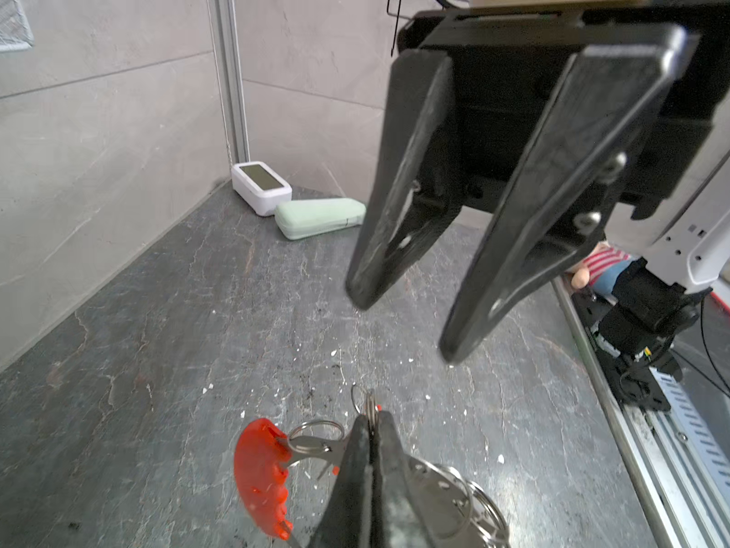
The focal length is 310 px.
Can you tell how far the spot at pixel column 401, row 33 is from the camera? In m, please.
0.114
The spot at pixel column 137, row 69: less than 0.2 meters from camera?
no
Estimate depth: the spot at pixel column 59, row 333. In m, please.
0.385
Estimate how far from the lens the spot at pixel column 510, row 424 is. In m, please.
0.376
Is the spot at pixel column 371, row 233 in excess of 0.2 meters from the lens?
no
